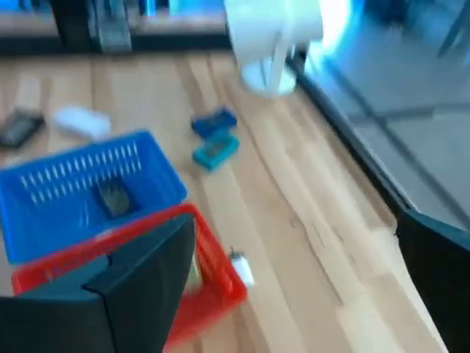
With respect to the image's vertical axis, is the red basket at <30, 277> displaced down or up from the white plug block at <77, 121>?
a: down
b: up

a

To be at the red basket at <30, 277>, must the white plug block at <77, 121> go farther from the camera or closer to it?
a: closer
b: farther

a

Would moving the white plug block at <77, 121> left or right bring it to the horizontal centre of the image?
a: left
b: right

b

